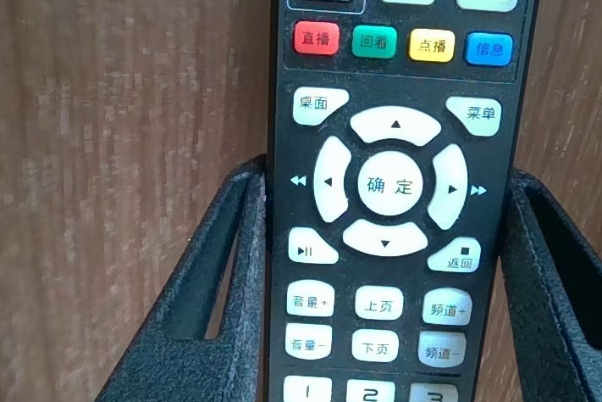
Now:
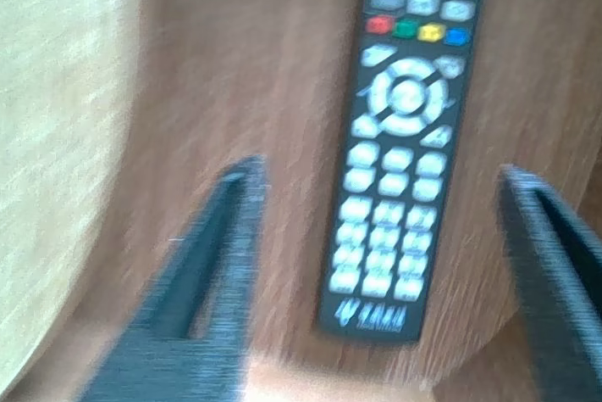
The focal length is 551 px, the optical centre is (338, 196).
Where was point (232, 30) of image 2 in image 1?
[116, 15]
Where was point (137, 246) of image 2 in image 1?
[29, 371]
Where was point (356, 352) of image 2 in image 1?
out of view
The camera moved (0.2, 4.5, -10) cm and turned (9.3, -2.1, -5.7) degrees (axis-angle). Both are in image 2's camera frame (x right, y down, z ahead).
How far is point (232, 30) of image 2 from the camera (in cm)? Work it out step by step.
Same point in image 1: (116, 15)
Lens distortion: small
Corrected for the turn = (116, 15) rotated by (-9.3, 2.1, 5.7) degrees = (161, 93)
Shift in x = 161 - 232 = -71 px
Pixels from centre = 161 - 338 = -177 px
Depth = (focal length * move right - pixels from centre * move ahead) / shift = (551 * 0.2 - (-177) * (-10)) / (-71) = (110.2 - 1770) / (-71) = -1659.8 / (-71) = 23.4 cm
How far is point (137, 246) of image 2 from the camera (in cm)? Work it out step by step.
Same point in image 1: (29, 371)
Lens distortion: small
Corrected for the turn = (29, 371) rotated by (-9.3, 2.1, 5.7) degrees = (16, 438)
Shift in y = 438 - 246 = 192 px
Pixels from centre = 438 - 196 = 242 px
Depth = (focal length * move down - pixels from centre * move ahead) / shift = (551 * 4.5 - 242 * (-10)) / 192 = (2479.5 - (-2420)) / 192 = 4899.5 / 192 = 25.5 cm
